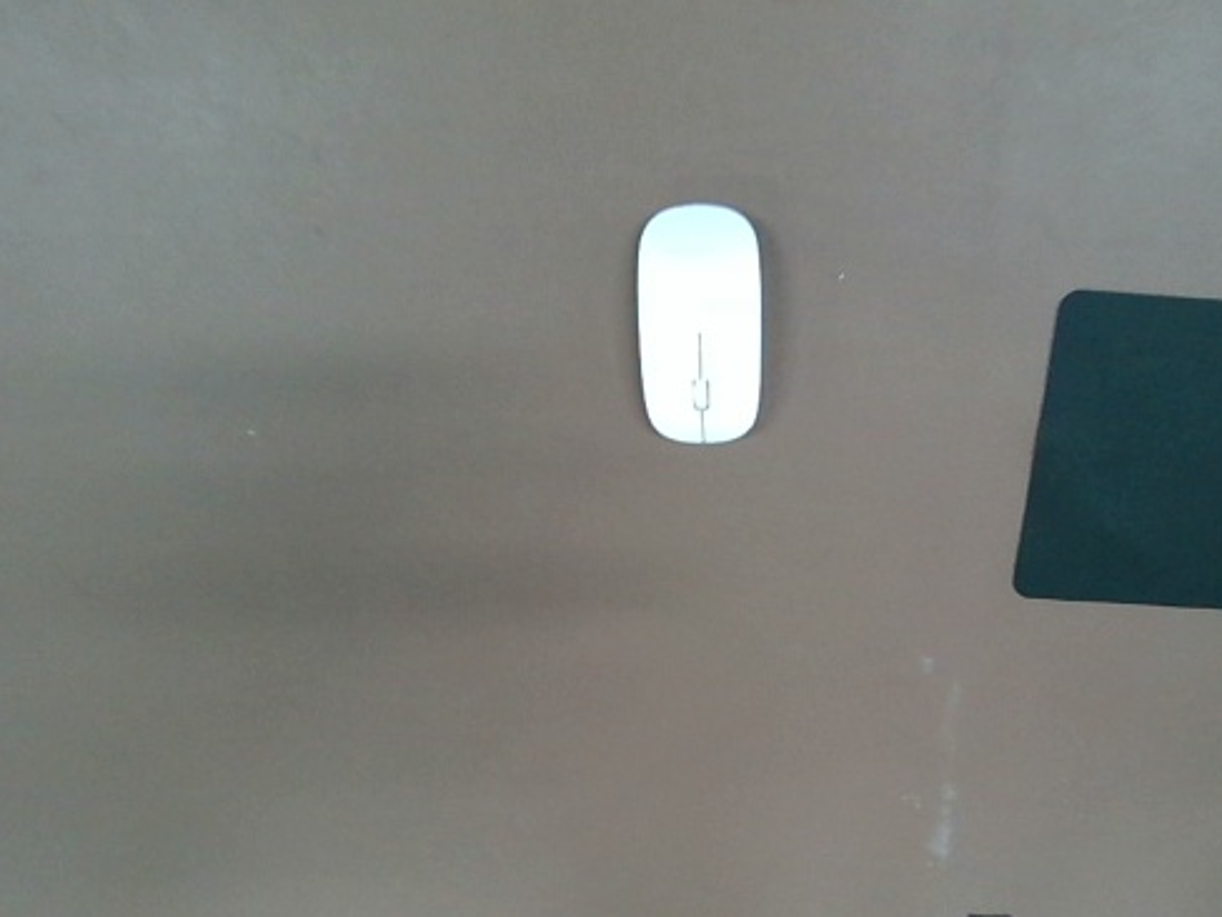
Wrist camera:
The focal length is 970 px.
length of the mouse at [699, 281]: 112 mm
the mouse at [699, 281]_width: 57 mm
